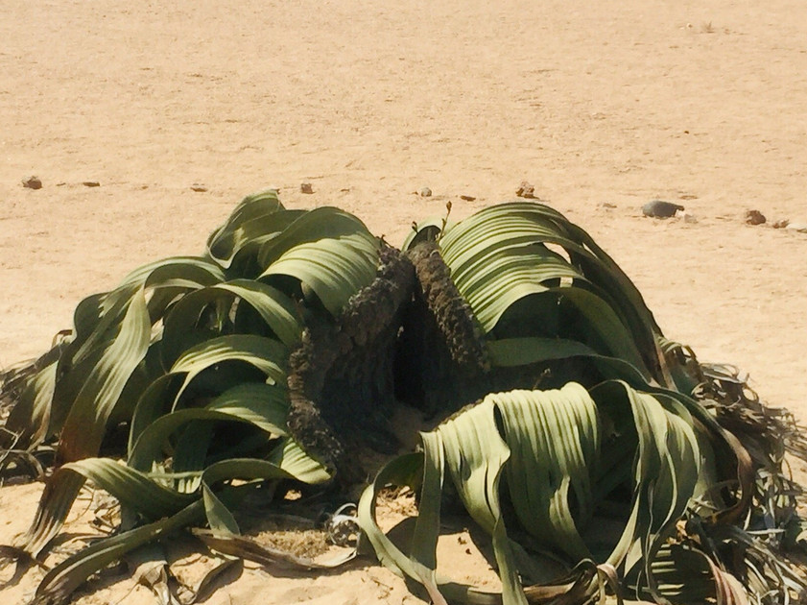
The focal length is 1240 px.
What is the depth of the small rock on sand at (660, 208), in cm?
595.7
